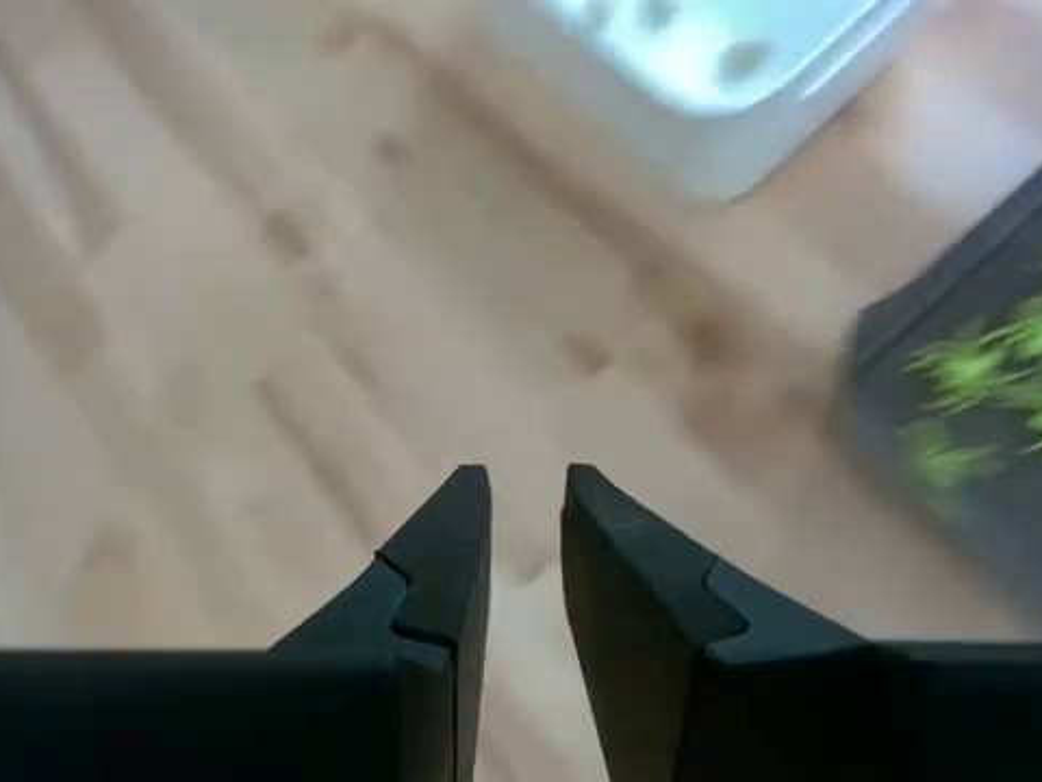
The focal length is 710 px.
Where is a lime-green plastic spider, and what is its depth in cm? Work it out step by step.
Location: (960, 361)
Opposite edges: (933, 385), (1004, 348)
Apparent size = √((1004 − 933)² + (385 − 348)²) = 80 px
Real size ≈ 2.7 cm
Distance from the camera = focal length × real size ÷ apparent size = 710 × 2.7 ÷ 80 = 24.0 cm
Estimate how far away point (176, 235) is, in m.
0.37
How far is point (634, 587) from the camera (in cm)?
7.4
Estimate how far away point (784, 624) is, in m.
0.06
